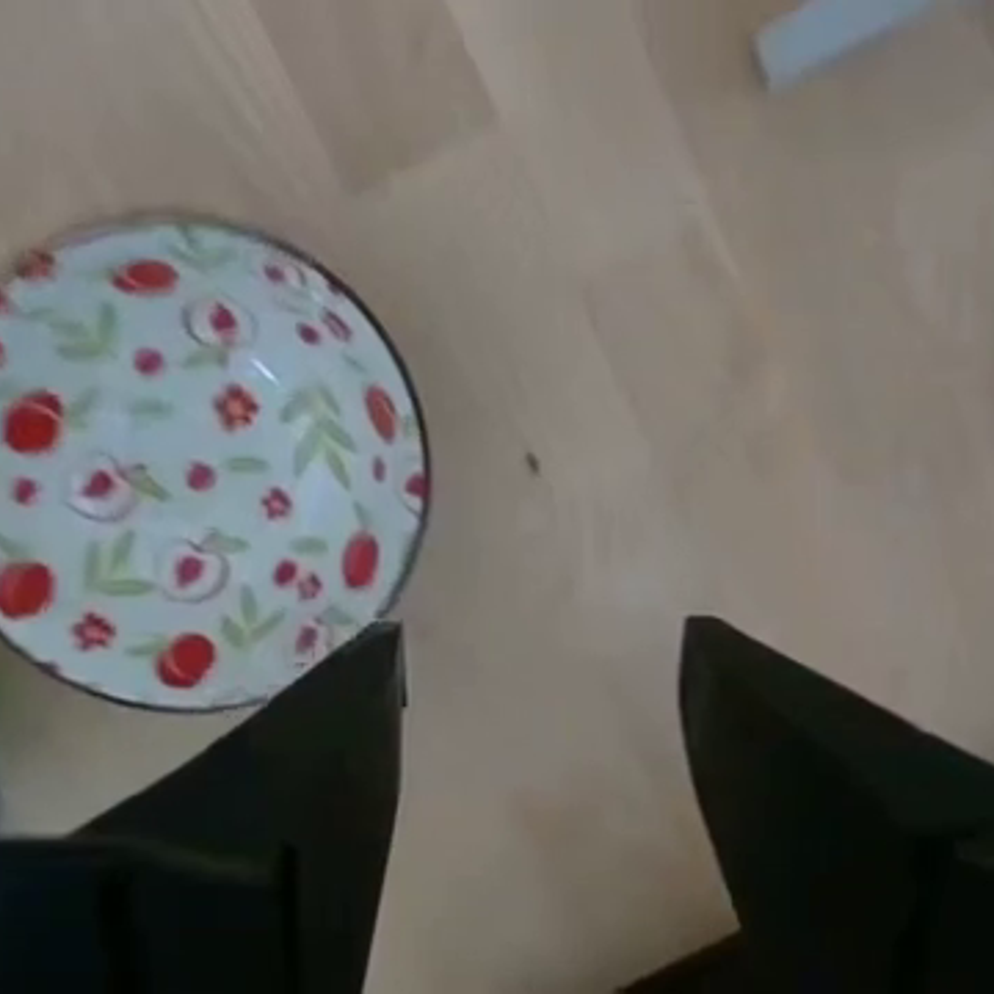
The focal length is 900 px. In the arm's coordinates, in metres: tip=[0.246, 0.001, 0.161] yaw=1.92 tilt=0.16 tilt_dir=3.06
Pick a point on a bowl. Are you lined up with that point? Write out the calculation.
Bowl: at (178, 445)
Spot straight below the gripper: (445, 442)
Gap right in the image ≈ -0.077 m
Gap up in the image ≈ 0.001 m
Image right, in the arm's axes = (cos(yaw), sin(yaw)) = (cos(1.92), sin(1.92)) = (-0.342, 0.940)
Image up, in the arm's axes = (-sin(yaw), cos(yaw)) = (-0.940, -0.342)
Move = gap right × image right + gap up × image up = -0.077 × (-0.342, 0.940) + 0.001 × (-0.940, -0.342) = (0.025, -0.073) m
New position = tip + move = (0.246, 0.001) + (0.025, -0.073) = (0.271, -0.072) m
Length of the move = √(0.025² + (-0.073)²) = 0.077 m
Lined up (within 0.02 m)? 0.077 ≥ 0.02, so no
